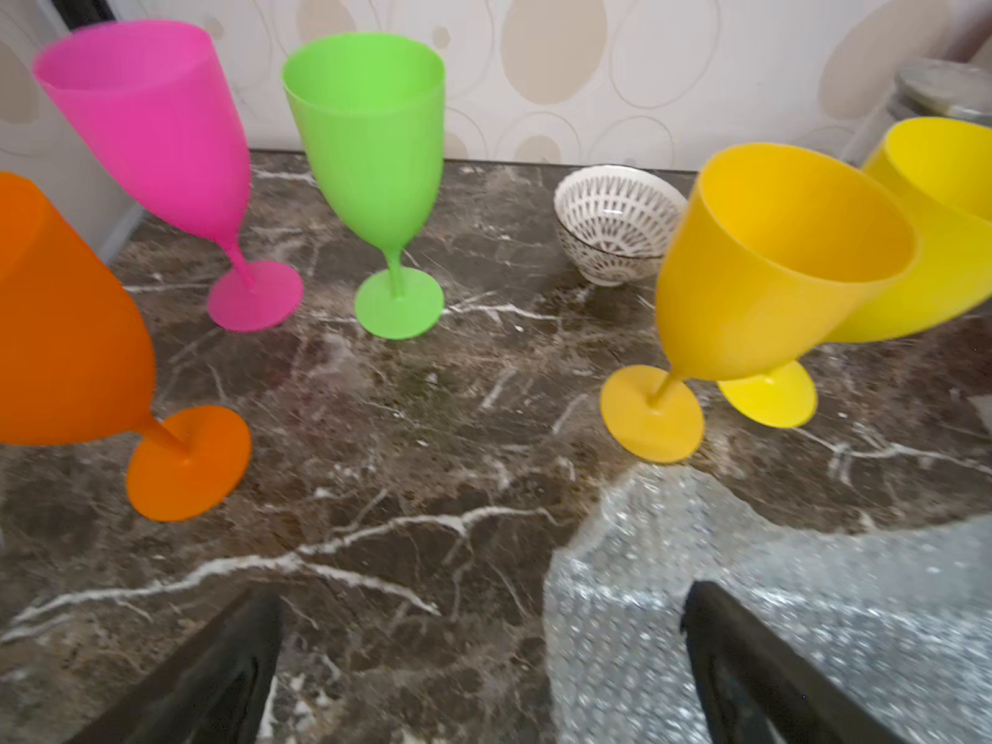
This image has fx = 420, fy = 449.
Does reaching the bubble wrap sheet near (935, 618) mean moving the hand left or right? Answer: right
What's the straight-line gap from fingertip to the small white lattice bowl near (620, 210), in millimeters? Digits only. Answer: 366
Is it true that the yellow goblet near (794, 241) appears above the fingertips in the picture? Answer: yes
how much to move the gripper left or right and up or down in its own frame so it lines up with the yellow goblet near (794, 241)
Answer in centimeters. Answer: 15.0 to the right, 5.0 up
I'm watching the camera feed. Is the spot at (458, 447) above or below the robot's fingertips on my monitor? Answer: above
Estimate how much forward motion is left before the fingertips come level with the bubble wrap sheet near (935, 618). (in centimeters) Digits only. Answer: 9.2
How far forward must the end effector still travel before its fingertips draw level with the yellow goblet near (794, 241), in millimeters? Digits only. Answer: 141
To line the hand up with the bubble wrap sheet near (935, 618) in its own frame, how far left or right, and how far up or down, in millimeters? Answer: 263 to the right, 140 down
